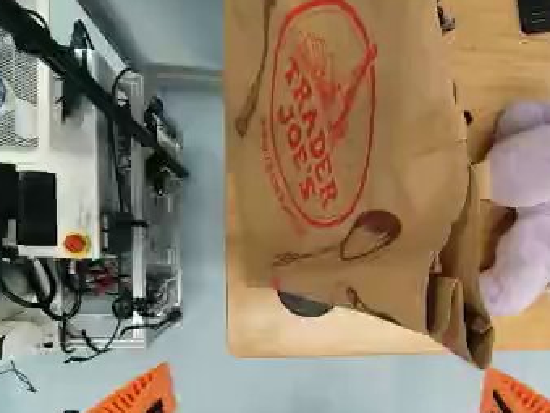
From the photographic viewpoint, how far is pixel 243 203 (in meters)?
0.510

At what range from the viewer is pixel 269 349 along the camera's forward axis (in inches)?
20.22

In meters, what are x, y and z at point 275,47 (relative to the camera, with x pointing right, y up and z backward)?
(0.004, 0.146, -0.412)

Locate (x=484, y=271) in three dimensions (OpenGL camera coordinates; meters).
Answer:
(0.298, -0.088, -0.513)

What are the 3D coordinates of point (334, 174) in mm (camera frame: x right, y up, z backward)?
(53, 27, -353)

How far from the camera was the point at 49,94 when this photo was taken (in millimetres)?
528

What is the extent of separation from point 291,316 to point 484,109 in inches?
15.78

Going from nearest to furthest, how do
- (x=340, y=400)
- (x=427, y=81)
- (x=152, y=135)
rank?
(x=427, y=81) → (x=152, y=135) → (x=340, y=400)

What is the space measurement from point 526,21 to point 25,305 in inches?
35.72

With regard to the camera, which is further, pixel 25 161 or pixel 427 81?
pixel 25 161

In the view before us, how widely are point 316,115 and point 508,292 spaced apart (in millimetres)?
342

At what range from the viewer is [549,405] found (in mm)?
121

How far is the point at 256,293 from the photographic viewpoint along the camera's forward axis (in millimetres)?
521

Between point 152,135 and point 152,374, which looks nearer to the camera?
point 152,374

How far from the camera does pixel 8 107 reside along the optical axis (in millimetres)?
636

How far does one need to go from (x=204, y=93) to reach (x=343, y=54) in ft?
3.283

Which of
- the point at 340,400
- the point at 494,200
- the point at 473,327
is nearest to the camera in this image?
the point at 473,327

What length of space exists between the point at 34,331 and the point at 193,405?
60.2 centimetres

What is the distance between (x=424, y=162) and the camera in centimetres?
24.7

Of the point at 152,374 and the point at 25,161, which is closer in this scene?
the point at 152,374

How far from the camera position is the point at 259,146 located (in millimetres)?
472

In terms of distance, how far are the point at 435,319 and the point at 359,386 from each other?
113.2 cm

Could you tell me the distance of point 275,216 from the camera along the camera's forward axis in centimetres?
45.2
